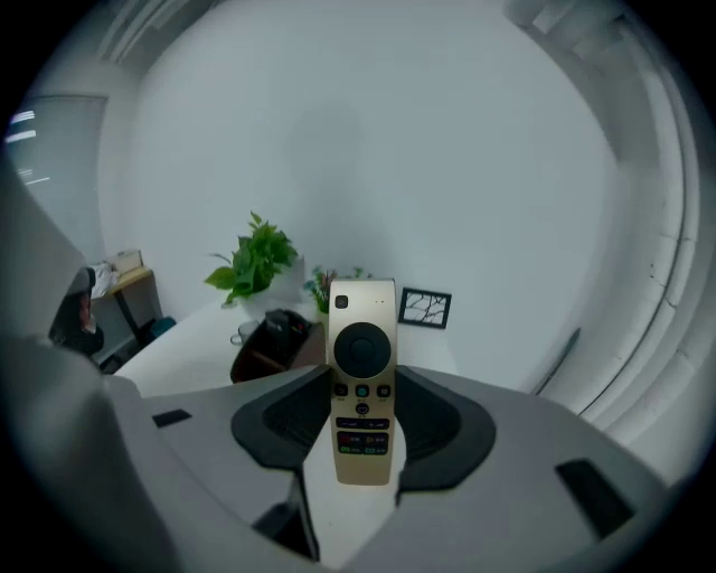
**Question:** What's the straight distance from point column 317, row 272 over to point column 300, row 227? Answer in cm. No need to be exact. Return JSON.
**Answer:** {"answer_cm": 18}

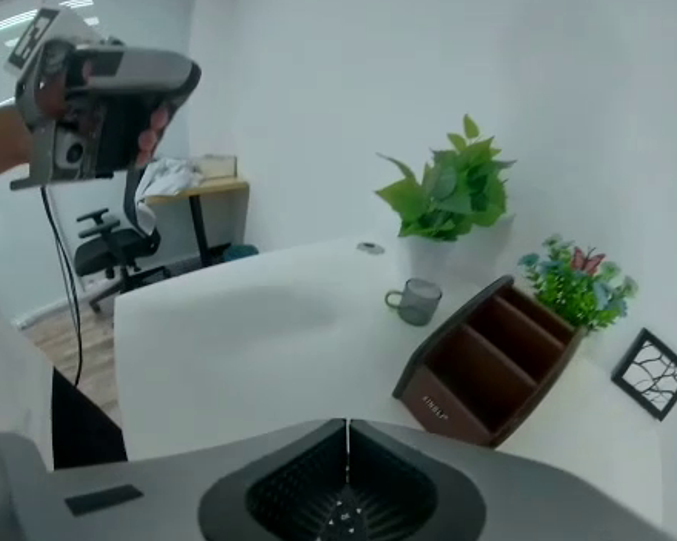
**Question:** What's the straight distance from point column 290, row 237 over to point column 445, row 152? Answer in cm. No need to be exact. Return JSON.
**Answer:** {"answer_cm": 84}

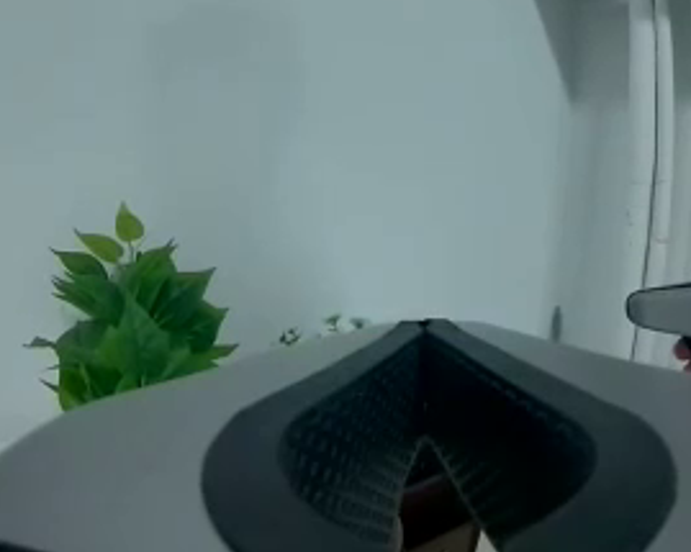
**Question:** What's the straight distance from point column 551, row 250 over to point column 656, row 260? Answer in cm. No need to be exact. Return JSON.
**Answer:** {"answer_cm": 38}

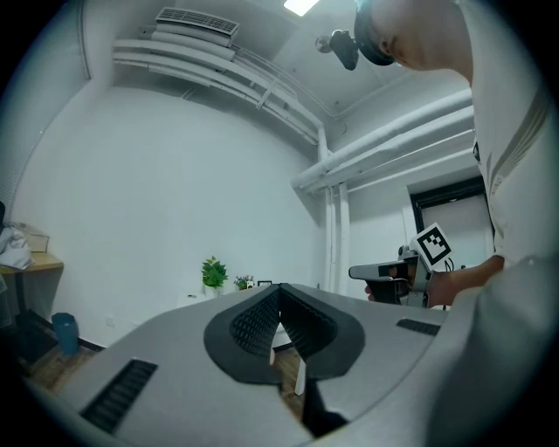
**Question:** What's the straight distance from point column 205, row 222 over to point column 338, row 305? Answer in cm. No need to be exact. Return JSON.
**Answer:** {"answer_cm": 115}

